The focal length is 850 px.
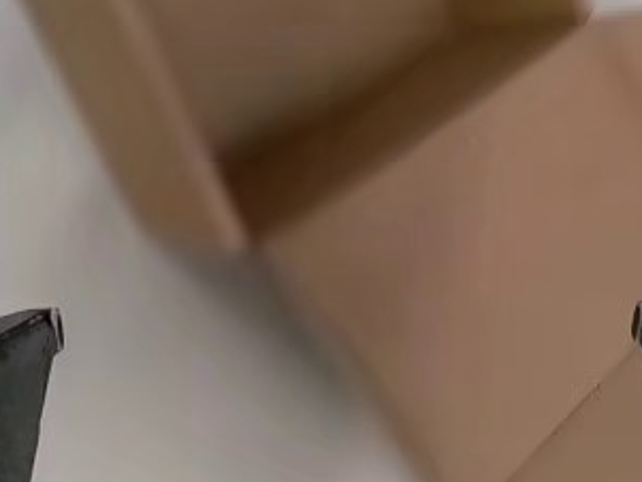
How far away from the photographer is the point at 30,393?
0.094m

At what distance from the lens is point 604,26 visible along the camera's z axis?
0.252m

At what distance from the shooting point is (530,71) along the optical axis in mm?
235

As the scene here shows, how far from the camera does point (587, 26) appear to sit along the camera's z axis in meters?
0.250
